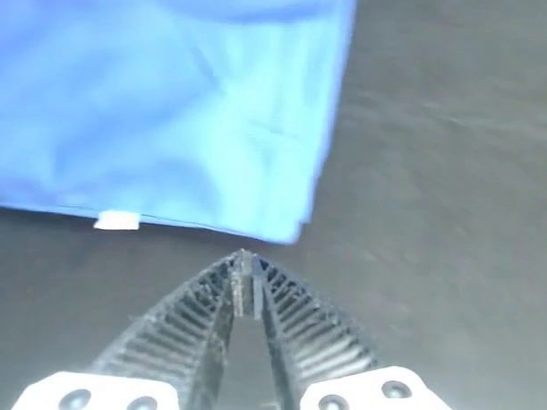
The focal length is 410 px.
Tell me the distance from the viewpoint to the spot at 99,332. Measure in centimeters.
20.4 cm
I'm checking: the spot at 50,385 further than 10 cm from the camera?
No
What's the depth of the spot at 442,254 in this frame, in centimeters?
20.6 cm
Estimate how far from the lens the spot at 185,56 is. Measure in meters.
0.192 m
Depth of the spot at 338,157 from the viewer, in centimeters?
20.0 cm
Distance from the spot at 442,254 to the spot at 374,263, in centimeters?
3.4 cm
